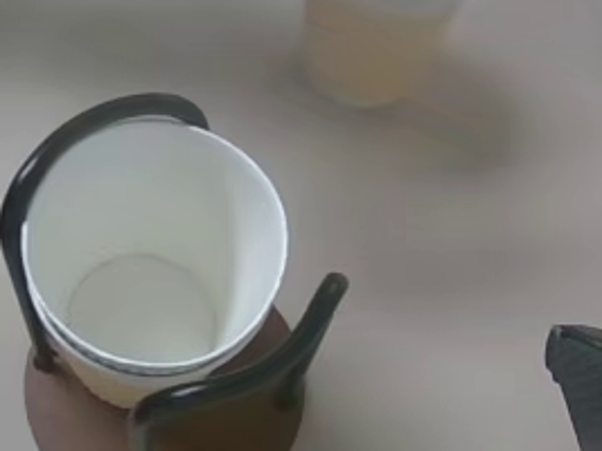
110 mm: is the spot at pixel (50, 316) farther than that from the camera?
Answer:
yes
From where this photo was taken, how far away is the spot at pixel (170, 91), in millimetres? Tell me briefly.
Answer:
388 mm from the camera.
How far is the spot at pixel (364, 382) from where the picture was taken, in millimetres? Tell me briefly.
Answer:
Around 339 mm.
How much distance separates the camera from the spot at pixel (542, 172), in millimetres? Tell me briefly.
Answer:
About 399 mm from the camera.
